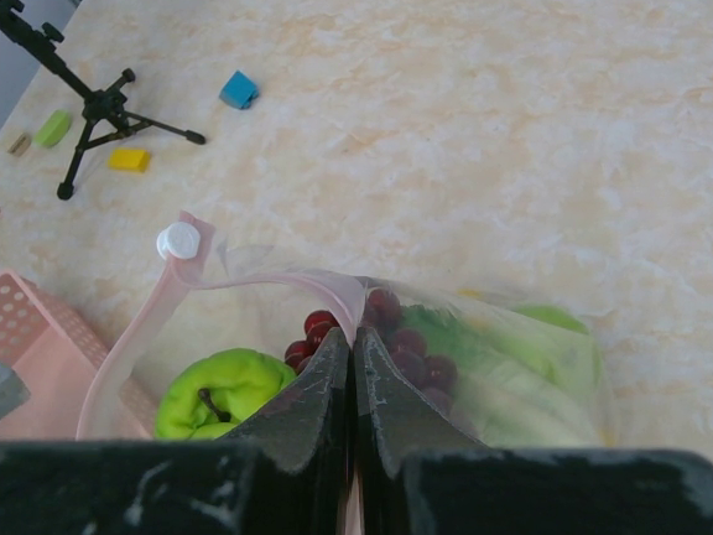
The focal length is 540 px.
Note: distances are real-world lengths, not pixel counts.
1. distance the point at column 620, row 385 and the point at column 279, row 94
466 millimetres
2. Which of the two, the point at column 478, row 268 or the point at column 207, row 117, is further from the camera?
the point at column 207, row 117
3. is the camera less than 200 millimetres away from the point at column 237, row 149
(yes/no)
no
